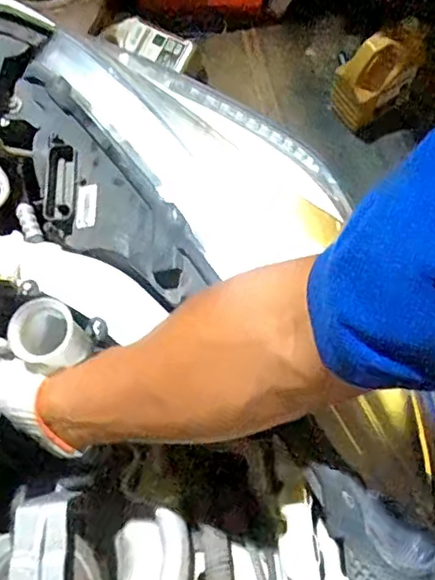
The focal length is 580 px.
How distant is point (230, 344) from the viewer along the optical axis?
353 millimetres

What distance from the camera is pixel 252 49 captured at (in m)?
1.50

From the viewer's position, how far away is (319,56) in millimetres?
1620

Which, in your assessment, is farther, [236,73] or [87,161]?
[236,73]

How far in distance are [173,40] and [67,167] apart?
102.8 centimetres

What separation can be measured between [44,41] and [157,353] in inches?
15.90

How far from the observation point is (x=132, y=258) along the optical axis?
0.49 meters

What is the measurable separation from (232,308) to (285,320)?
0.118 feet

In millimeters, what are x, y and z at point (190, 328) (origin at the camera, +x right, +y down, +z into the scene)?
(-17, 24, 372)

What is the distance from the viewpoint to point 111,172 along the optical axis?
0.53 meters

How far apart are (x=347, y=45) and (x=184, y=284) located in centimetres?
133.5

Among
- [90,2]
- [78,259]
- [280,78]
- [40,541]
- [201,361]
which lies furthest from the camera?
[280,78]

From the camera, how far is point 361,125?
1.55 m

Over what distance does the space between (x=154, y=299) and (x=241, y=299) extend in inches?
6.97

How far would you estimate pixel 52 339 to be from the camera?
519 mm

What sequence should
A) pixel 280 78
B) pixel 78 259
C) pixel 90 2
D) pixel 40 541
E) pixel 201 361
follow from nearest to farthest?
pixel 201 361, pixel 40 541, pixel 78 259, pixel 90 2, pixel 280 78

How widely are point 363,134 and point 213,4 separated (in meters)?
0.55

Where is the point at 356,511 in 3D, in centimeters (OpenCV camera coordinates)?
(9.0, 14.3, 37.9)

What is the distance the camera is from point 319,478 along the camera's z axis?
0.39m

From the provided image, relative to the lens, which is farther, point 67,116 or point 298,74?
point 298,74

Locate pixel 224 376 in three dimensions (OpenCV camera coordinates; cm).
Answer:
(0.4, 5.3, 36.0)

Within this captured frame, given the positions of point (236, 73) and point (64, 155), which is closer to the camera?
point (64, 155)

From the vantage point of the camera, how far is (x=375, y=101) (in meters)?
1.45
